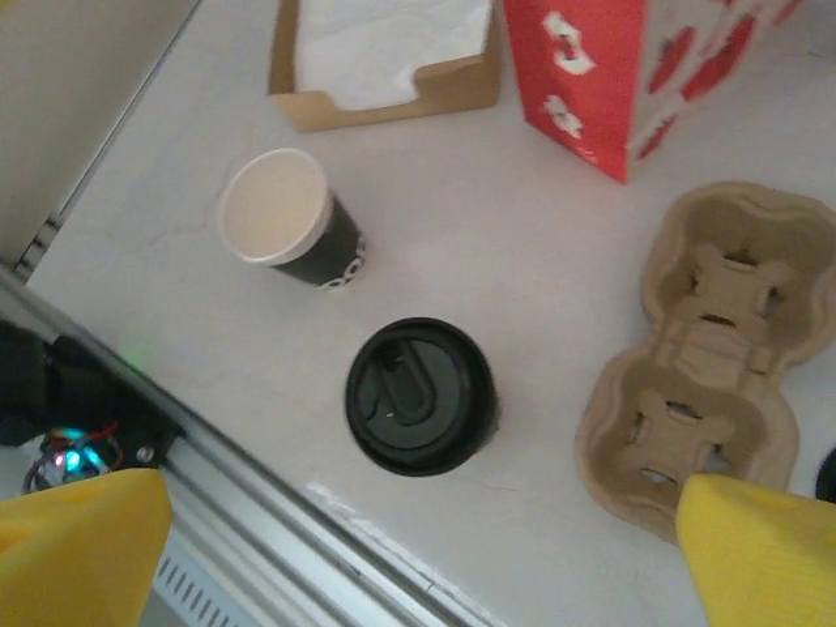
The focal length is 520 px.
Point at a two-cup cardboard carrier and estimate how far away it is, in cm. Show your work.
Location: (699, 380)
Opposite edges: (657, 535), (772, 189)
Apparent span = √((772 − 657)² + (535 − 189)²) = 365 px
Actual span ≈ 21.3 cm
Distance from the camera = focal length × actual span ÷ apparent span = 520 × 21.3 ÷ 365 = 30.3 cm
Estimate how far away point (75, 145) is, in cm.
67.2
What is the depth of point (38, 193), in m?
0.662
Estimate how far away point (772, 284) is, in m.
0.328
